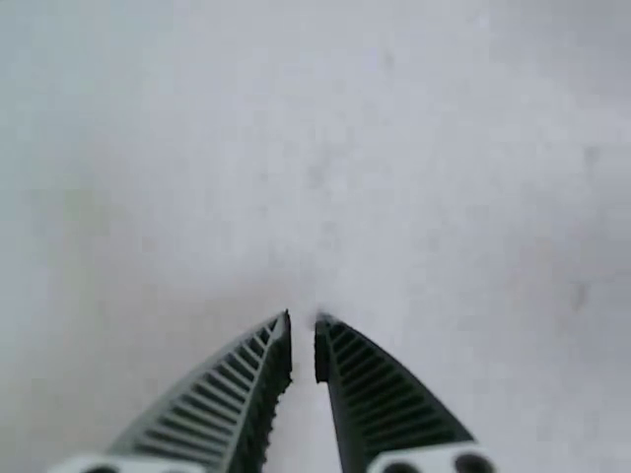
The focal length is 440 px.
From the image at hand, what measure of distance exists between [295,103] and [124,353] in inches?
4.50

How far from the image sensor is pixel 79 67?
7.85 inches

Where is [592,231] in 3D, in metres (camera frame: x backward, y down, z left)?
(-0.153, -0.002, -0.094)

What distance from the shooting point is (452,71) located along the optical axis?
177mm

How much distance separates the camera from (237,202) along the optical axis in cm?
16.9

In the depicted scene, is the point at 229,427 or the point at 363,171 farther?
the point at 363,171

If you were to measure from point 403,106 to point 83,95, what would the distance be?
0.14 metres

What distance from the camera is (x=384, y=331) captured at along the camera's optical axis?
151mm

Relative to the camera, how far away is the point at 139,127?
7.27 inches

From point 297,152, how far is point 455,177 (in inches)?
2.38

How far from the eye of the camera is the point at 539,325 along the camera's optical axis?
146 millimetres

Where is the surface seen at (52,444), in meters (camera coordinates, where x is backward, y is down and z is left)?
(-0.152, 0.071, 0.090)

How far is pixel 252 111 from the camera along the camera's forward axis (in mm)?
181

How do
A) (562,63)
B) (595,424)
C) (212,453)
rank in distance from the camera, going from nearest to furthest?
(212,453) < (595,424) < (562,63)

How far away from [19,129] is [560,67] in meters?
0.22

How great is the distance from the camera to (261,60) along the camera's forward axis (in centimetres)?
18.9

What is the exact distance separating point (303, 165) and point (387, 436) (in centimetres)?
10.9

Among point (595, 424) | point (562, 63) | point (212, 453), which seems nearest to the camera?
point (212, 453)

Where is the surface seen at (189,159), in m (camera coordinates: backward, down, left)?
(-0.177, -0.031, 0.050)

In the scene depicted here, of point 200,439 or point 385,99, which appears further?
point 385,99

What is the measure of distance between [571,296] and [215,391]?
0.388 feet

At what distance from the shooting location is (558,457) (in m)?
0.13

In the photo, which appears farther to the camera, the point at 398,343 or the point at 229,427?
the point at 398,343
